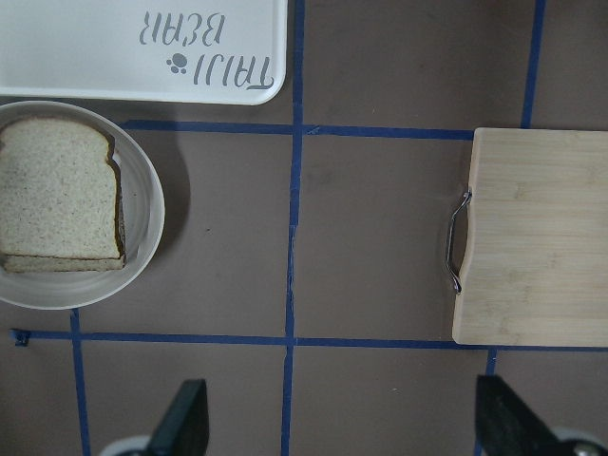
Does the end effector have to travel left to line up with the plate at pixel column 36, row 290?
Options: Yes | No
Yes

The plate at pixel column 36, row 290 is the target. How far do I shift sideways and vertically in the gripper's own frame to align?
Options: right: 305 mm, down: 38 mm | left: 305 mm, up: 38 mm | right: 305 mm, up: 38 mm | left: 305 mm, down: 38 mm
left: 305 mm, down: 38 mm

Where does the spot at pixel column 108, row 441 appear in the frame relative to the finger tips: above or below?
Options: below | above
below

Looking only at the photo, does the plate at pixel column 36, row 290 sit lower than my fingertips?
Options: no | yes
no

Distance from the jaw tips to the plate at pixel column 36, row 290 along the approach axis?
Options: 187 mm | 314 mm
314 mm

